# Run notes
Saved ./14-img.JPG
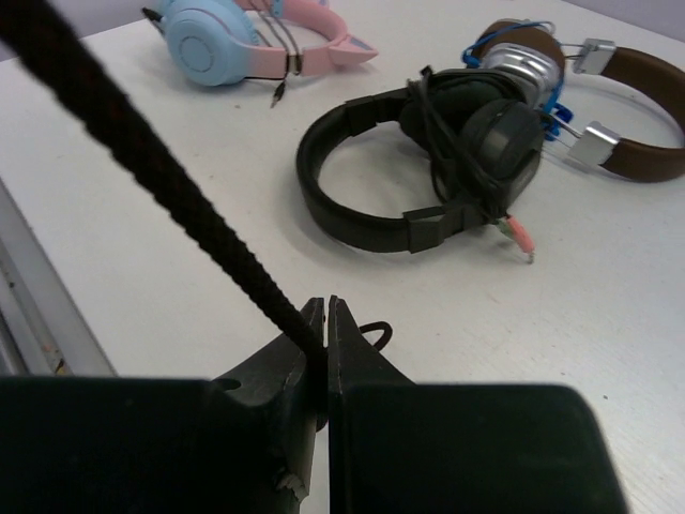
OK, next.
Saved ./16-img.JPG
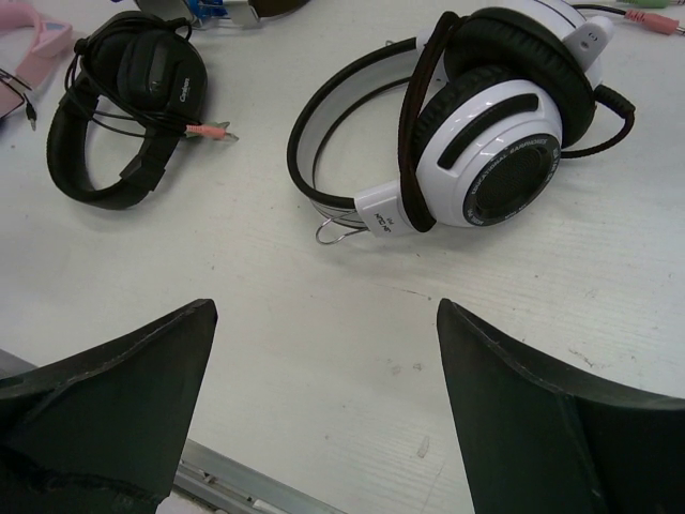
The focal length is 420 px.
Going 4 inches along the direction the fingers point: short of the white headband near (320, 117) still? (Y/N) Y
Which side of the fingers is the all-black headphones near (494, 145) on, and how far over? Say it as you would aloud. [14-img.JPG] right four inches
